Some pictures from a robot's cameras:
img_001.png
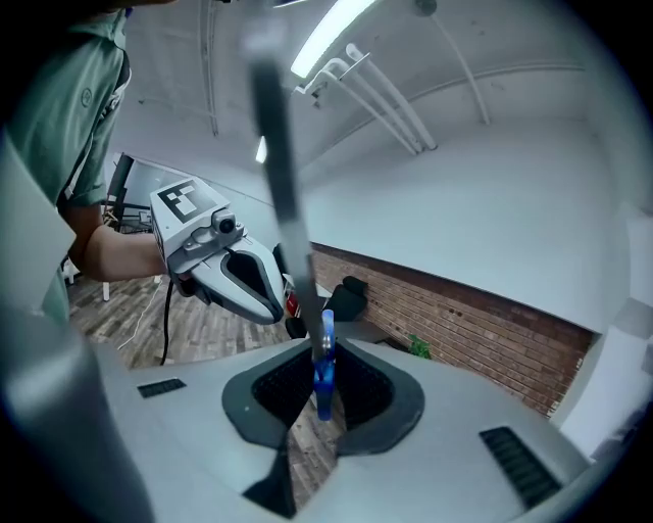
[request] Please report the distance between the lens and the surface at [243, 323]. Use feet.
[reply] Depth: 6.3 ft.
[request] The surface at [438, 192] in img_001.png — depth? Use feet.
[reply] Close to 3.9 ft.
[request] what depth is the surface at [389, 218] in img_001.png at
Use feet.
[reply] I'd say 5.3 ft.
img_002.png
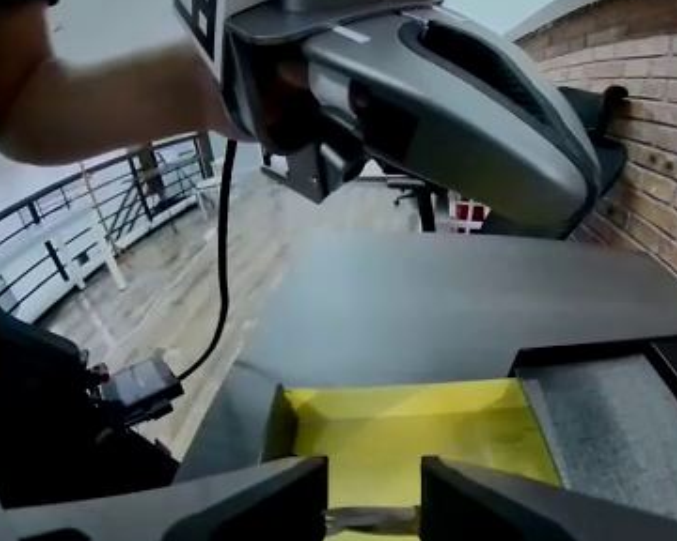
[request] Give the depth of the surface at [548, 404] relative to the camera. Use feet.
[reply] It's roughly 0.5 ft from the lens.
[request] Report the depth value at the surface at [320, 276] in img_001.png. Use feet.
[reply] 8.7 ft, roughly.
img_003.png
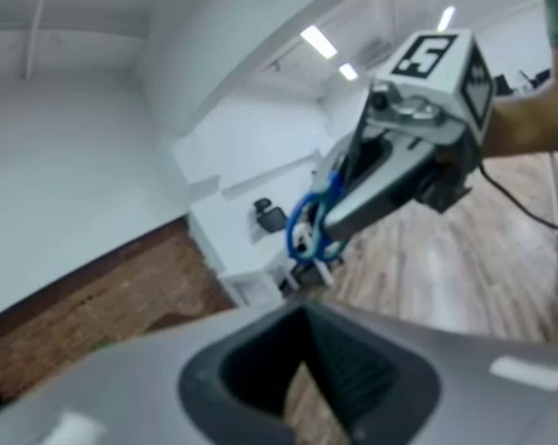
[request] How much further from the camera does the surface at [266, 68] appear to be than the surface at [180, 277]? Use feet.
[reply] About 4.2 ft further away.
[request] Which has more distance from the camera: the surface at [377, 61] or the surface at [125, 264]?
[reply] the surface at [377, 61]
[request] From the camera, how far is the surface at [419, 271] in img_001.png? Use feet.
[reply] 4.0 ft from the camera.
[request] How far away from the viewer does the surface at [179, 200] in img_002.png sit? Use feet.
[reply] The camera is 13.0 ft from the surface at [179, 200] in img_002.png.
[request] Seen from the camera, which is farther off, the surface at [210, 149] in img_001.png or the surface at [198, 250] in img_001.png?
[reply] Farther: the surface at [210, 149] in img_001.png
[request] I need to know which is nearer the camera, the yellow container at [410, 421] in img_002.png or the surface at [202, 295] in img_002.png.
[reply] Closer: the yellow container at [410, 421] in img_002.png
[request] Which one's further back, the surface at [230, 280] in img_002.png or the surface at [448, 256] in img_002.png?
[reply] The surface at [230, 280] in img_002.png is farther.
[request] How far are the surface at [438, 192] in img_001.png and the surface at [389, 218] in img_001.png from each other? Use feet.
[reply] Around 1.9 ft.
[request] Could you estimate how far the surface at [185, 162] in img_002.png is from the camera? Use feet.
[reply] Somewhere near 12.4 ft.
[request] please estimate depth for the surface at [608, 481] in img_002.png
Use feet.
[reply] Somewhere near 0.3 ft.
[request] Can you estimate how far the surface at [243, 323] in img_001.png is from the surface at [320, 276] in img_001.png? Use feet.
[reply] Roughly 4.7 ft in a straight line.
